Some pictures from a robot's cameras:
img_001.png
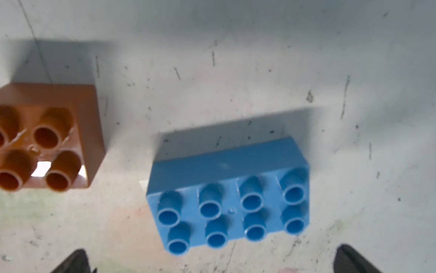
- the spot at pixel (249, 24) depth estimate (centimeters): 9.0
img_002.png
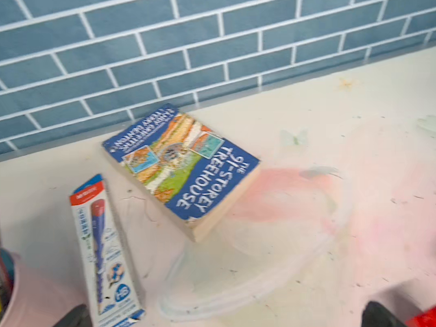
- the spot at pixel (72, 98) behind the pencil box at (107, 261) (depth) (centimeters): 12.7
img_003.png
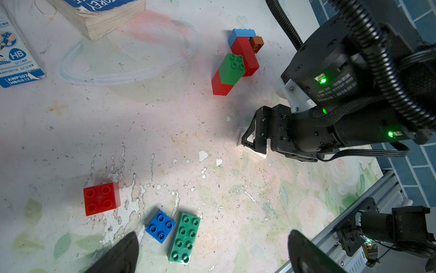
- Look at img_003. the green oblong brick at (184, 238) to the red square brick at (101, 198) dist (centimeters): 12.5
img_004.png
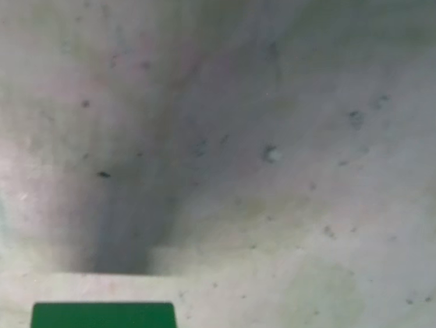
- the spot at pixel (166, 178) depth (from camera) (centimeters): 10.2
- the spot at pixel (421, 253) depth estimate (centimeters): 13.4
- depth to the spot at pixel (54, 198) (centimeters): 9.7
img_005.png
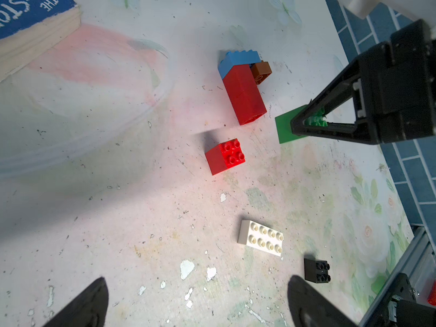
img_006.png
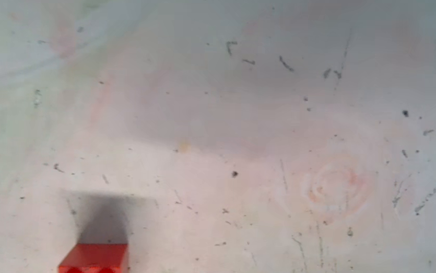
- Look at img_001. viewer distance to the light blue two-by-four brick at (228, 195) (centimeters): 10.6
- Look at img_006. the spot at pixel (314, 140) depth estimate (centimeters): 21.5
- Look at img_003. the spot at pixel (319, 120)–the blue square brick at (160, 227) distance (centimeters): 24.5
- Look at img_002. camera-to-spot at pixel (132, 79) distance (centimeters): 45.2
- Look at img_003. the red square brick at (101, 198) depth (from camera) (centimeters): 19.0
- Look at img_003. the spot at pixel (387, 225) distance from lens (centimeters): 35.7
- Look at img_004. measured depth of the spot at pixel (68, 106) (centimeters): 8.6
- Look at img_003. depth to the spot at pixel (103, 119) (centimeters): 24.3
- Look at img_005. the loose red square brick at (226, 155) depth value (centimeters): 23.2
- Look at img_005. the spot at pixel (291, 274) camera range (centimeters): 29.5
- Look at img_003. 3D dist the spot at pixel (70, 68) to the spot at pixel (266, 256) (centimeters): 45.9
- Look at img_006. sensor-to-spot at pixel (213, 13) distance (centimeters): 20.7
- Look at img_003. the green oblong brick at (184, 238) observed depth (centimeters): 23.3
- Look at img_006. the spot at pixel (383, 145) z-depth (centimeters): 22.1
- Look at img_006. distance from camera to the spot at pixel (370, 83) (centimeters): 22.0
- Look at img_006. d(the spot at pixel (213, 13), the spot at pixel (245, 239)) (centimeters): 11.8
